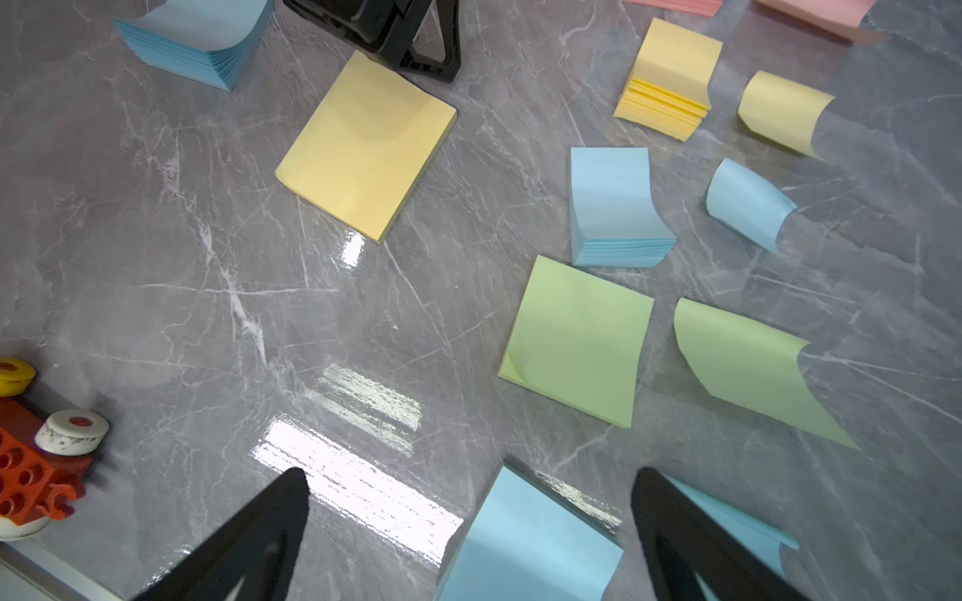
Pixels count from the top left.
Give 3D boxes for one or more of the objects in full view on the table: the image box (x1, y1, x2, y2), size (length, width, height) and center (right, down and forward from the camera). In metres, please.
- green sticky note: [499, 256, 653, 428], [0.078, 0.075, 0.022], [0.059, 0.021, 0.208] m
- blue sticky note: [570, 148, 676, 267], [0.077, 0.055, 0.032], [0.084, -0.059, 0.215] m
- yellow sticky note pad: [615, 19, 723, 141], [0.080, 0.052, 0.028], [0.132, -0.146, 0.231] m

